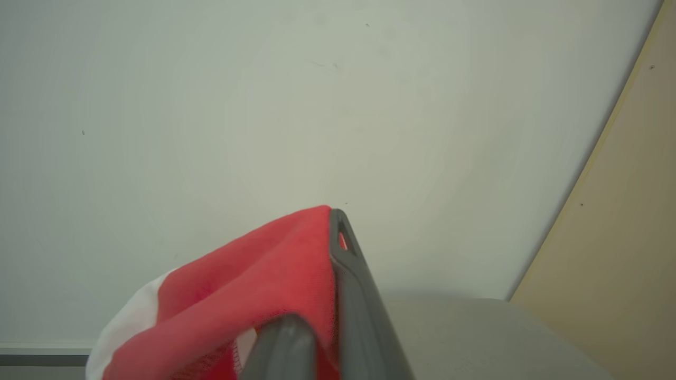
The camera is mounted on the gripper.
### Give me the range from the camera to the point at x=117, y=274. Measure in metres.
0.565

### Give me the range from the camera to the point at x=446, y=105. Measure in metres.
0.574

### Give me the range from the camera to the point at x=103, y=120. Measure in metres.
0.453

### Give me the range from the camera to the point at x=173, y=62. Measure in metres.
0.449

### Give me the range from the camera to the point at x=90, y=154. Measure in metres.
0.467

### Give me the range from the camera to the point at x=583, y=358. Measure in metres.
0.599

